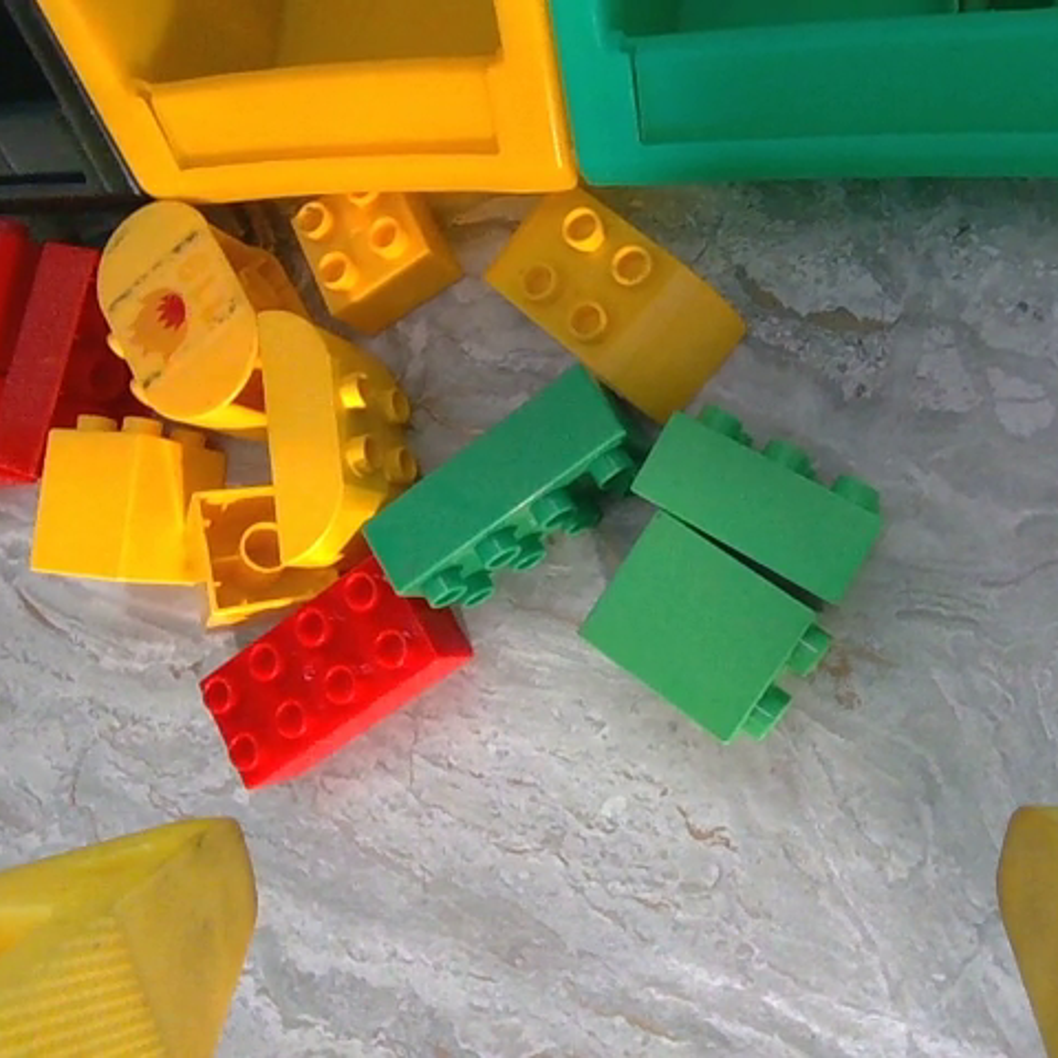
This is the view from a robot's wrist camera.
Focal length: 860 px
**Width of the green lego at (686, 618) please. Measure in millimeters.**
roughly 38 mm

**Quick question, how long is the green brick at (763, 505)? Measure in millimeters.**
About 48 mm, I think.

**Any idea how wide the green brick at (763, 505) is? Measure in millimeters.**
About 24 mm, judging by the image.

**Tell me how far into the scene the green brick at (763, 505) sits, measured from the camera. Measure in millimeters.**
Roughly 172 mm.

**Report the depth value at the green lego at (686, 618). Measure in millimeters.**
174 mm or so.

